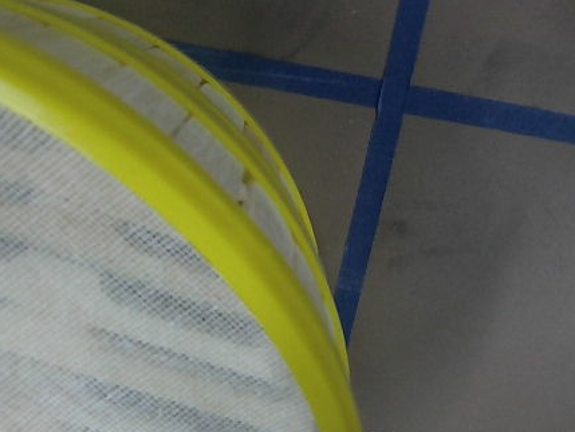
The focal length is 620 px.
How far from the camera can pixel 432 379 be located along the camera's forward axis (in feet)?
0.831

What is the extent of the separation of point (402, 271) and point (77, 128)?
0.521ft

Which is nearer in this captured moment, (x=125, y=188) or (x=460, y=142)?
(x=125, y=188)

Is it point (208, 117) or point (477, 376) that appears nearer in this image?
point (208, 117)

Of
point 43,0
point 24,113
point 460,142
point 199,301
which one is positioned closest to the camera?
point 24,113

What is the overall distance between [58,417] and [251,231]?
0.099 metres

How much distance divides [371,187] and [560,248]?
79mm

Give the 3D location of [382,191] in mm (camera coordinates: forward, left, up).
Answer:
(229, -35, 9)

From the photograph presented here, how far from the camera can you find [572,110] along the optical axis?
22.1 centimetres

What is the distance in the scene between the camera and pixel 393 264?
238mm

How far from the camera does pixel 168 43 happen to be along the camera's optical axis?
211mm

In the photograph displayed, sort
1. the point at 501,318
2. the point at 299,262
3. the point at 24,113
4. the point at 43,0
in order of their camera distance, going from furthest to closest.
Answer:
1. the point at 501,318
2. the point at 43,0
3. the point at 299,262
4. the point at 24,113

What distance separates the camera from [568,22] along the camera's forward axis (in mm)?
212

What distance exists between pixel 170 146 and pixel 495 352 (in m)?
0.186

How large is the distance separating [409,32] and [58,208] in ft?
0.422

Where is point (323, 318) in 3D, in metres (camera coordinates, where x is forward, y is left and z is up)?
(0.129, -0.008, -0.021)

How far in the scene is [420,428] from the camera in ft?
0.855

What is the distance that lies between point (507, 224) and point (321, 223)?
0.234 ft

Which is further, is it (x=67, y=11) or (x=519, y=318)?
(x=519, y=318)

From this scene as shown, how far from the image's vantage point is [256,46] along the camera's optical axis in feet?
0.698

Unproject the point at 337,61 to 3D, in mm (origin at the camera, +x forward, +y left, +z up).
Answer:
(215, -17, 53)

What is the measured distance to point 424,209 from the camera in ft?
0.759

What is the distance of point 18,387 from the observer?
0.567 feet
